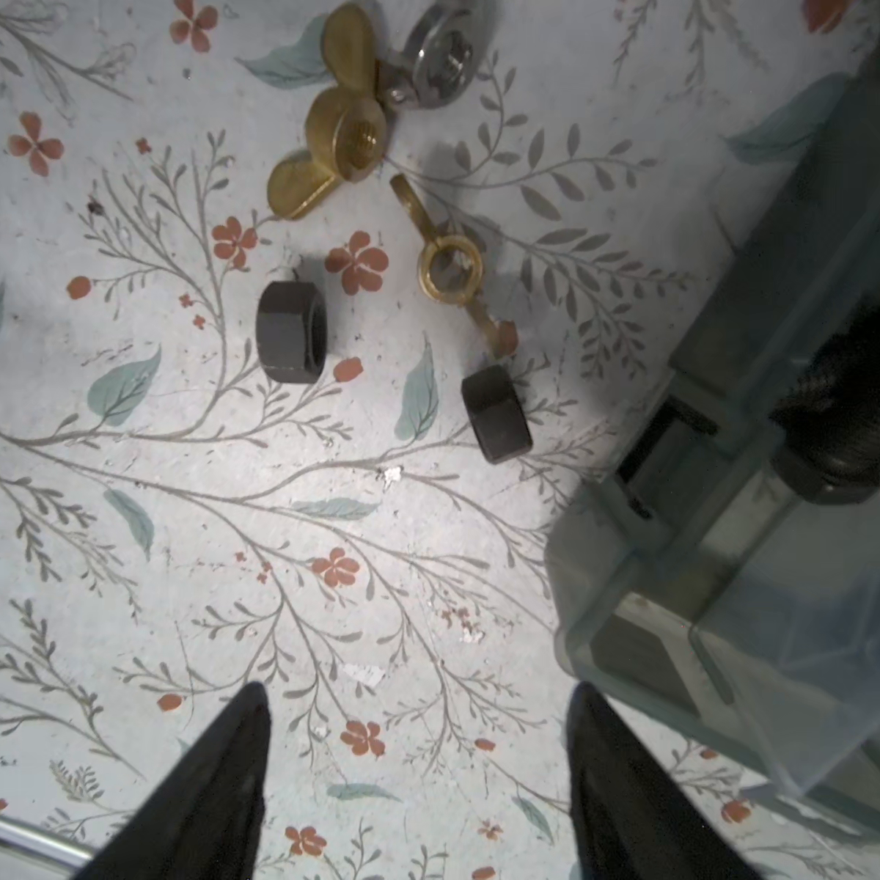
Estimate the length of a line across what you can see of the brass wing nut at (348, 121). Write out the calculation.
Real span ≈ 1.9 cm
Opposite edges: (310, 107), (386, 135)
Apparent span = √((386 - 310)² + (135 - 107)²) = 81 px
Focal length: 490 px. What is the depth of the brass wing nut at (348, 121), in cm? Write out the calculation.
Distance from the camera = focal length × real span / apparent span = 490 × 1.9 / 81 = 11.5 cm
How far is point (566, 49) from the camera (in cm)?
12.4
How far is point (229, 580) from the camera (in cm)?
17.7
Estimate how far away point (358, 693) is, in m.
0.190
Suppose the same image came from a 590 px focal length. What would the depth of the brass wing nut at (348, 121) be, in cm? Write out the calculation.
Distance from the camera = focal length × real span / apparent span = 590 × 1.9 / 81 = 13.8 cm
